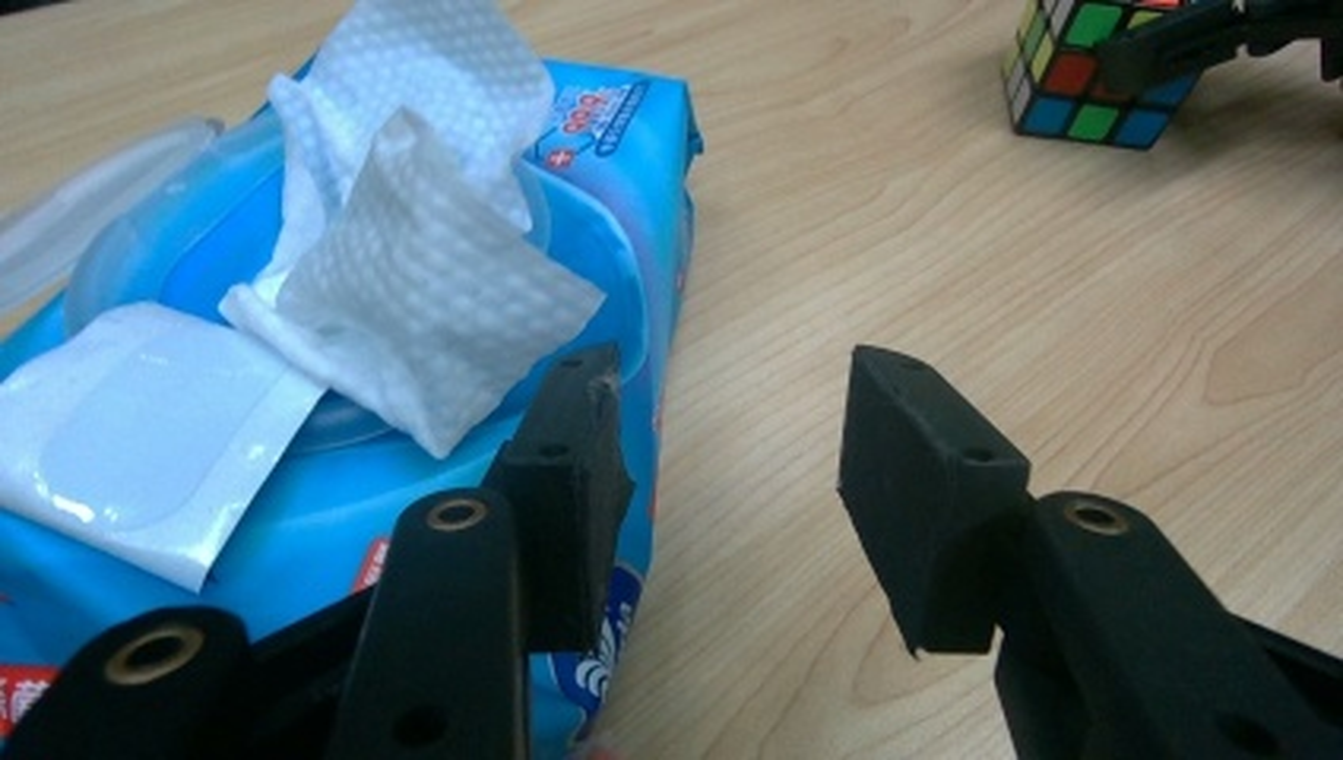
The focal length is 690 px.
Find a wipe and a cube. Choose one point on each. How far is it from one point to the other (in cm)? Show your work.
Wipe: at (156, 413), depth ≈ 10.5 cm
Cube: at (1059, 102), depth ≈ 27.4 cm
Offset across the image ≈ 26.2 cm
Depth offset = 27.4 − 10.5 = 16.9 cm
Straight-line distance = √(offset across the image² + depth offset²) = √(26.2² + 16.9²) = 31.2 cm
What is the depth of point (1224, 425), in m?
0.20
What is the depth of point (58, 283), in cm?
13.8
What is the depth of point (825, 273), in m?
0.24
